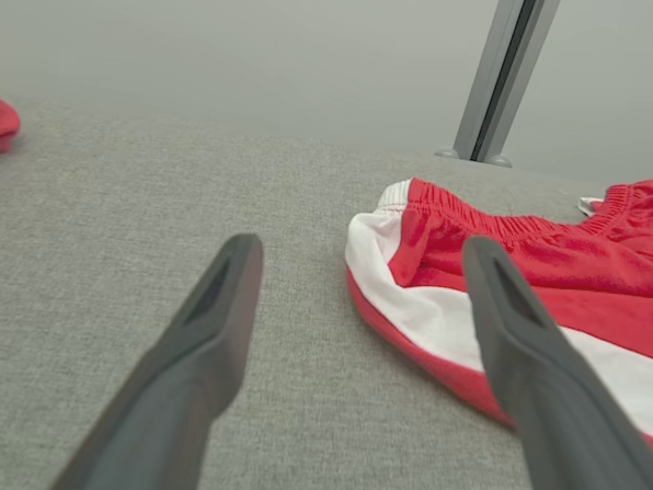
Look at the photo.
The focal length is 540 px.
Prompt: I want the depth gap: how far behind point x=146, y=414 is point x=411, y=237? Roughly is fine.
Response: 7 inches

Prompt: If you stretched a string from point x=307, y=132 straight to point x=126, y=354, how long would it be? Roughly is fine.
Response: 21 inches

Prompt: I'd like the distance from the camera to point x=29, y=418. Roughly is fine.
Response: 7 inches

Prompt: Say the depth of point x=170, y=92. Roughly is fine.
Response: 27 inches

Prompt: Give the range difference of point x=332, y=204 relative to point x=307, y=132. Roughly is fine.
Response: -15 inches

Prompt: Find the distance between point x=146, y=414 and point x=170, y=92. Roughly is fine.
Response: 26 inches

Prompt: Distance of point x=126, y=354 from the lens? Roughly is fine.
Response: 8 inches

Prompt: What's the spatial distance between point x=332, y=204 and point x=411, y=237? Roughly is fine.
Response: 3 inches

